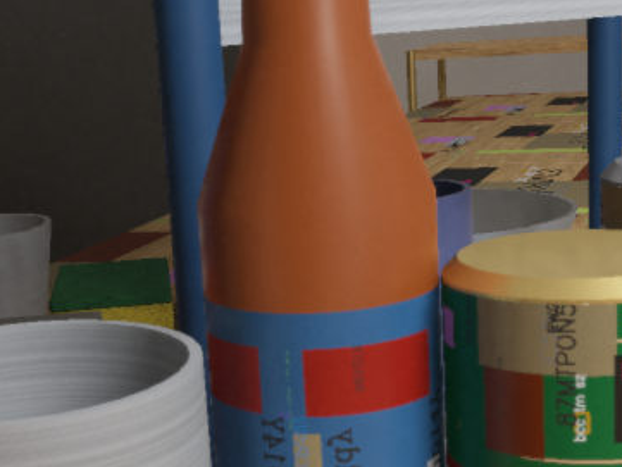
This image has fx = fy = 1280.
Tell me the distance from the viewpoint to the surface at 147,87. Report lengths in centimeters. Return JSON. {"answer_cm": 158.2}
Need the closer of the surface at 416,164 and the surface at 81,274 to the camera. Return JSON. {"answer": "surface at 416,164"}
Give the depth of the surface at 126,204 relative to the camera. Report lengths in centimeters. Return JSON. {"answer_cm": 153.0}
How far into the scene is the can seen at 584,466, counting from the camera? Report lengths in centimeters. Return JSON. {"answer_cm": 29.4}
